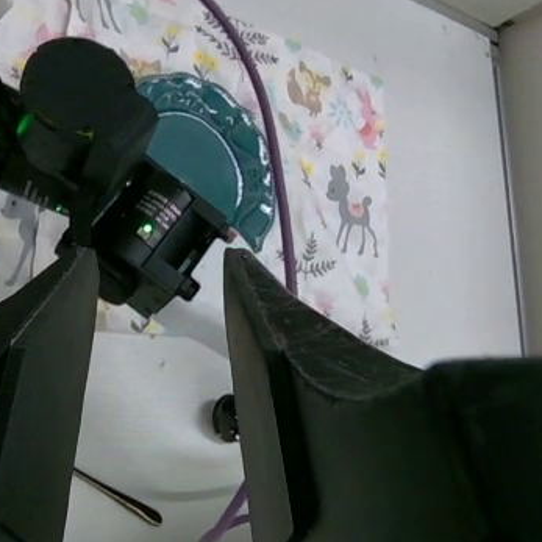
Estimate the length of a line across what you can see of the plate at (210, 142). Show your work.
Real size ~ 18.2 cm
Edges: (140, 81), (274, 201)
Apparent size = sqrt((274 - 140)**2 + (201 - 81)**2) = 180 px
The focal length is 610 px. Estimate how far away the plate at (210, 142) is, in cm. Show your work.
Distance from the camera = focal length * real size / apparent size = 610 * 18.2 / 180 = 61.7 cm
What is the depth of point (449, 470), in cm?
3.4
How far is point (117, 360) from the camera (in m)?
0.527
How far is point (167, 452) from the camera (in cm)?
53.2
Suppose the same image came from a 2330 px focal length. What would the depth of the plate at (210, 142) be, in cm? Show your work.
Distance from the camera = focal length * real size / apparent size = 2330 * 18.2 / 180 = 235.6 cm
